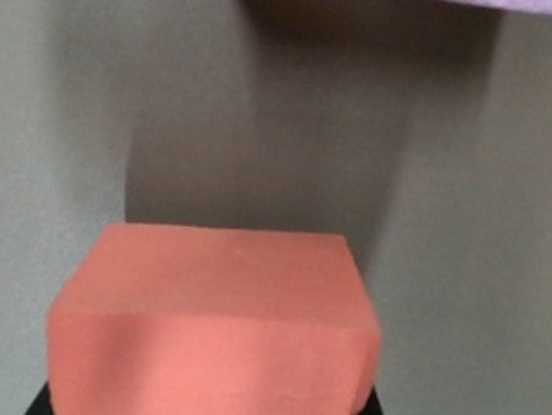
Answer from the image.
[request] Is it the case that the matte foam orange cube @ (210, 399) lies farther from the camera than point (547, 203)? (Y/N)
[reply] N.
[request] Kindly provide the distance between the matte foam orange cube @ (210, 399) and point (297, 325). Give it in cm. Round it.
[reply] 2 cm.
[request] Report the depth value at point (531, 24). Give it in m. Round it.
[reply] 0.18 m.
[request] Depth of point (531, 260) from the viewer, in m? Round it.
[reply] 0.21 m.
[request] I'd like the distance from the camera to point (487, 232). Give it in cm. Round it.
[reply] 20 cm.
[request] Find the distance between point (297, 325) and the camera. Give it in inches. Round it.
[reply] 5 in.
